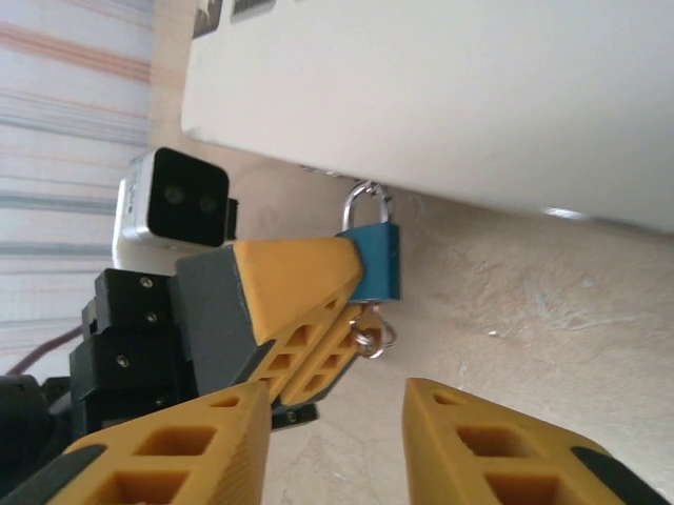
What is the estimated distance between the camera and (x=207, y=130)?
0.194m

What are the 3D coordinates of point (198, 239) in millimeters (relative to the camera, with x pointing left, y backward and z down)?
(64, -194, -5)

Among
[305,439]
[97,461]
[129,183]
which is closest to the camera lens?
[97,461]

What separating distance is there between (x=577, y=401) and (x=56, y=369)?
0.738 m

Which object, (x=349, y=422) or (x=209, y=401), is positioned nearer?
(x=209, y=401)

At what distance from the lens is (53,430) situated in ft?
0.564

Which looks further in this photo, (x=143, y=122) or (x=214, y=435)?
(x=143, y=122)

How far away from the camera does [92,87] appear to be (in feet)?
2.101

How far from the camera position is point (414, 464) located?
8.7cm

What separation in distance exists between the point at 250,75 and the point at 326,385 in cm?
12.9

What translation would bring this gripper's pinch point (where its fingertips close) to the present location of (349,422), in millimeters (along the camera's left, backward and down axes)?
(-8, -150, 68)

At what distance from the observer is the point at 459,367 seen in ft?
0.601

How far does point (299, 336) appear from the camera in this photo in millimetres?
134

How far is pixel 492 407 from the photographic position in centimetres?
7.8

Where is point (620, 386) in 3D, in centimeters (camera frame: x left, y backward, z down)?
(-9.3, -13.4, 4.5)

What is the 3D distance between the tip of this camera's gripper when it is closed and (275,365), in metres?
0.047

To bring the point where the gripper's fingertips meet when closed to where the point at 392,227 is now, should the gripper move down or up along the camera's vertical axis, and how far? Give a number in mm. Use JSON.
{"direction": "up", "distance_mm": 41}

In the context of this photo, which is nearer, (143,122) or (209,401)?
(209,401)

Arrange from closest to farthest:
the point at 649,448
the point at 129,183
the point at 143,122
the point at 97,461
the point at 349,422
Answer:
the point at 97,461 < the point at 649,448 < the point at 129,183 < the point at 349,422 < the point at 143,122

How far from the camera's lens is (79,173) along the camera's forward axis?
0.642m

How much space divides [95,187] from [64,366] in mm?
289

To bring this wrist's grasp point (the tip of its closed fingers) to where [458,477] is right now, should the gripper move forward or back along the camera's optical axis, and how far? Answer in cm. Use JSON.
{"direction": "back", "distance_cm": 3.6}

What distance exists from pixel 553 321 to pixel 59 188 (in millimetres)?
701

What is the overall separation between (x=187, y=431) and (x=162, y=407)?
8.9 cm

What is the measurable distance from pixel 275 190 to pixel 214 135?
0.127 metres

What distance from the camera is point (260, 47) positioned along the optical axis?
6.42 inches

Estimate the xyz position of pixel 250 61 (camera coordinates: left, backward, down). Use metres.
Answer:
(0.034, -0.169, -0.077)
